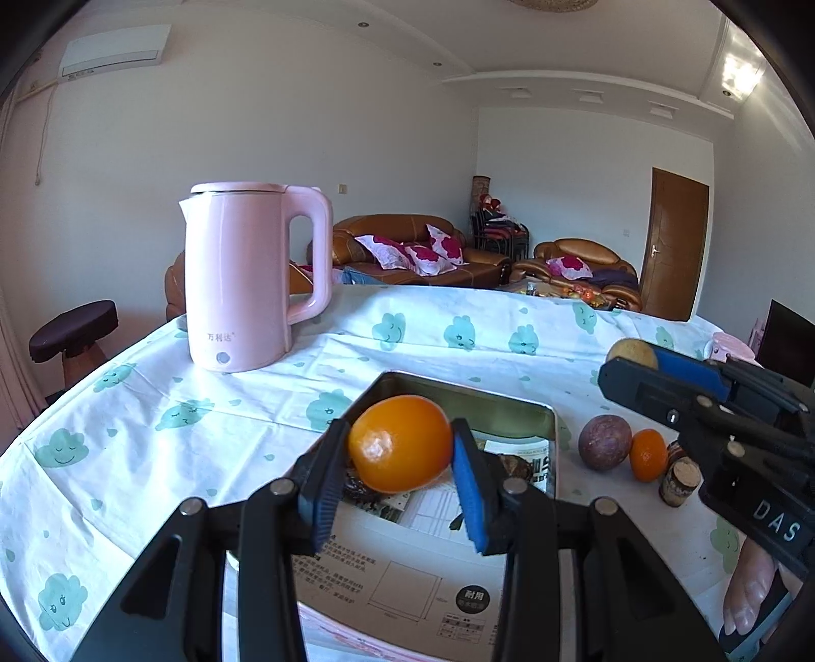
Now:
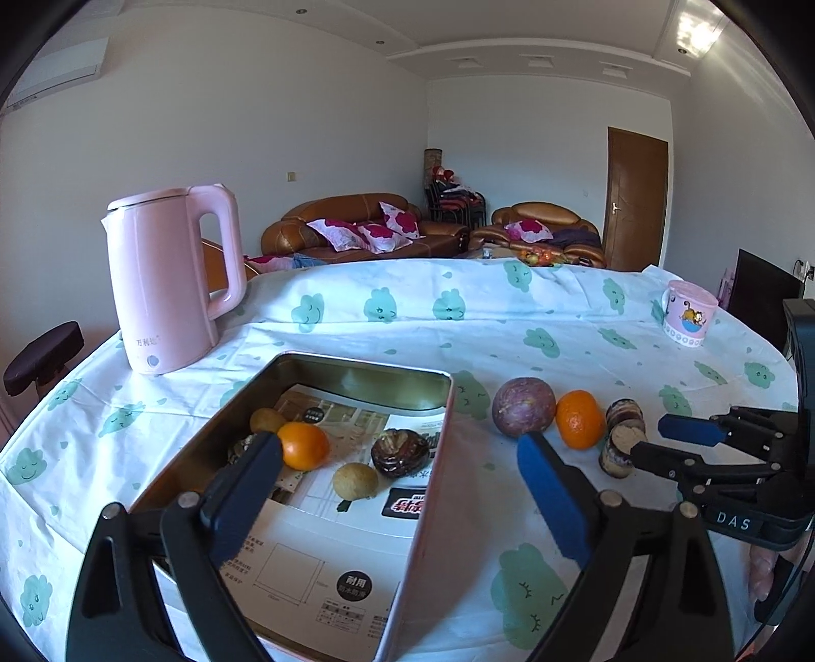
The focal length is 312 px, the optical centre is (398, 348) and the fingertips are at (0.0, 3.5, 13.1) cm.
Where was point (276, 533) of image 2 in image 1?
[389, 551]
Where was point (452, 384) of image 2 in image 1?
[555, 416]
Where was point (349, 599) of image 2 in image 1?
[469, 611]
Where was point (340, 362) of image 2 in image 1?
[447, 386]
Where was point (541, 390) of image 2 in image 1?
[623, 427]
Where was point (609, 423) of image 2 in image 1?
[669, 459]
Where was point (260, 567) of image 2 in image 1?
[373, 586]
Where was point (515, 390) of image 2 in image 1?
[604, 425]
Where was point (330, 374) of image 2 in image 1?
[428, 396]
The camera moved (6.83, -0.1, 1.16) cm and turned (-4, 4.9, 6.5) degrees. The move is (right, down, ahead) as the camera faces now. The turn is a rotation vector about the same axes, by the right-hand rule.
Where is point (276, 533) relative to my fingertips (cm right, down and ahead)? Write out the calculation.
Match in image 1: (389, 551)
Lens distortion: too large to triangulate
Depth ≈ 15.5 cm
Right of the camera ≈ -7.4 cm
Down from the camera ≈ 11.2 cm
Offset = (right, down, depth) - fingertips = (-7.4, 11.2, 15.5) - (0.0, 3.5, 13.1) = (-7.4, 7.7, 2.4) cm
Between the fingers? no
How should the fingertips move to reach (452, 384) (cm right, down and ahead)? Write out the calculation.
Match in image 1: (555, 416)
Lens distortion: too large to triangulate
Depth ≈ 21.4 cm
Right of the camera = (x - centre x) · depth / focal length = (452 - 398) · 21.4 / 312 = 3.7 cm
Down from the camera = (y - centre y) · depth / focal length = (384 - 348) · 21.4 / 312 = 2.5 cm
Offset = (right, down, depth) - fingertips = (3.7, 2.5, 21.4) - (0.0, 3.5, 13.1) = (3.7, -1.0, 8.3) cm
Between the fingers? no
